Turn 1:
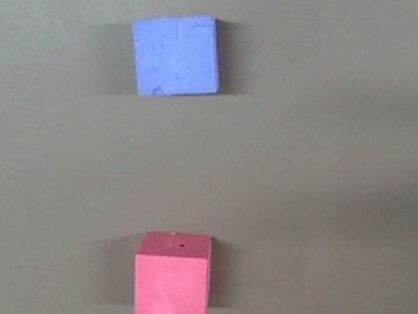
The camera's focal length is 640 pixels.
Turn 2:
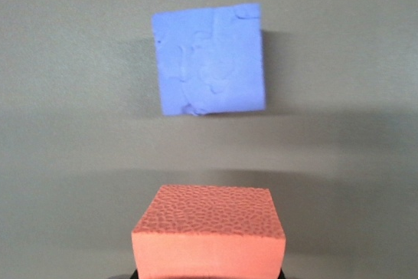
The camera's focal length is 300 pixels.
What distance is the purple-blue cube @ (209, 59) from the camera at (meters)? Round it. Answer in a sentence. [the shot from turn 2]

The depth of the purple-blue cube @ (209, 59) is 0.17 meters.

